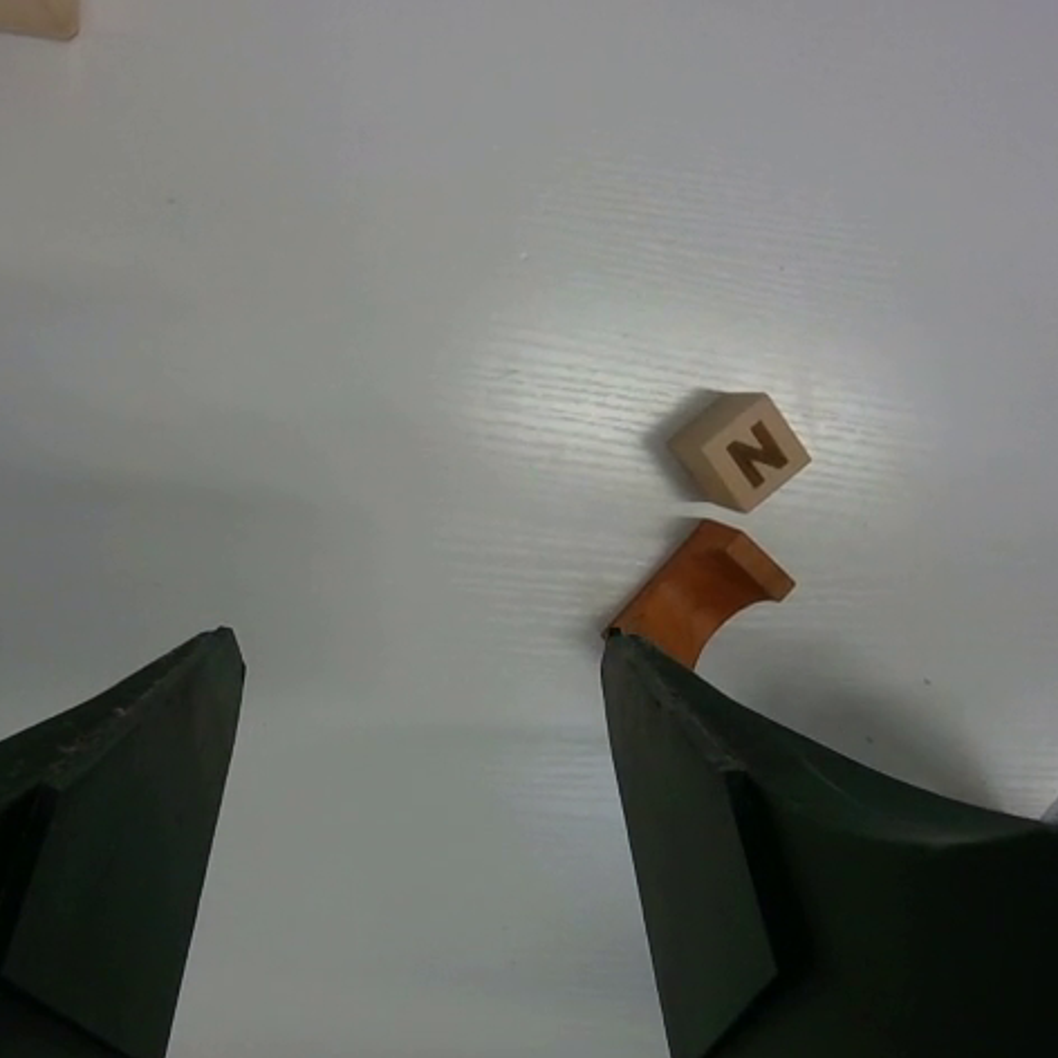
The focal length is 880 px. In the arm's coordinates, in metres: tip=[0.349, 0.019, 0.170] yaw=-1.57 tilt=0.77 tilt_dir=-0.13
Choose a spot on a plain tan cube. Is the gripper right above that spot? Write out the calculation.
Plain tan cube: pixel (740, 447)
Spot straight below the gripper: (377, 541)
Offset right in the picture ≈ 0.120 m
Offset up in the picture ≈ 0.033 m
Picture right, in the arm's axes = (cos(yaw), sin(yaw)) = (cos(-1.57), sin(-1.57)) = (0.001, -1.000)
Picture up, in the arm's axes = (-sin(yaw), cos(yaw)) = (1.000, 0.001)
Move = offset right × picture right + offset up × picture up = 0.120 × (0.001, -1.000) + 0.033 × (1.000, 0.001) = (0.033, -0.120) m
Goal = tip + move = (0.349, 0.019) + (0.033, -0.120) = (0.382, -0.101) m
Distance to move = √(0.033² + (-0.120)²) = 0.124 m
Lined up (within 0.02 m)? 0.124 ≥ 0.02, so no
